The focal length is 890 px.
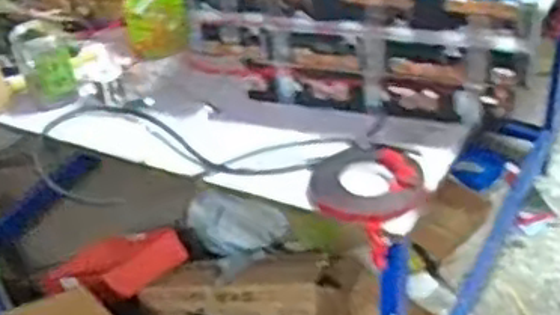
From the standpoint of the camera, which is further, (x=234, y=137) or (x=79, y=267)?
(x=79, y=267)

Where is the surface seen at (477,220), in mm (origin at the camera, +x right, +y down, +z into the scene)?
(511, 163, 2269)

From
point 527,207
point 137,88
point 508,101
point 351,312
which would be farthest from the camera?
point 527,207

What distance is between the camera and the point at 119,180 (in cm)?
218.8

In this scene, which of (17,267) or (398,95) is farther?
(17,267)

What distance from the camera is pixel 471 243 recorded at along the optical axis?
87.14 inches

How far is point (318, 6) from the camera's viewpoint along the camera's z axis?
1.370 metres

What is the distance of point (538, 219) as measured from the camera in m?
2.261

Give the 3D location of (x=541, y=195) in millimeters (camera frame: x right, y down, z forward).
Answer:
(692, 99, 2327)

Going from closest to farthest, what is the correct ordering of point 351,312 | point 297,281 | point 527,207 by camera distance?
point 297,281 < point 351,312 < point 527,207

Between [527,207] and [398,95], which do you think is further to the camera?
[527,207]

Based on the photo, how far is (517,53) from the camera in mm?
1315

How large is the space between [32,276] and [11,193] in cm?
20.3

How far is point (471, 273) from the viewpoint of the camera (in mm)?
2086

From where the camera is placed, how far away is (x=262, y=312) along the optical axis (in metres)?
1.796

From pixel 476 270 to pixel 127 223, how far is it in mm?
858

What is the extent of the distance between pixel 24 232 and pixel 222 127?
2.886ft

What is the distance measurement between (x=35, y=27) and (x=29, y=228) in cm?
69.0

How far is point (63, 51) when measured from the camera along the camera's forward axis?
59.28 inches

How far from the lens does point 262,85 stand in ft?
4.890

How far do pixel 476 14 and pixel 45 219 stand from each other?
4.100 ft

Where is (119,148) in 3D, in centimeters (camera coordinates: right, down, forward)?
(-25.0, -1.3, 141.1)

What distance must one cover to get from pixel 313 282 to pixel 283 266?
0.083 m
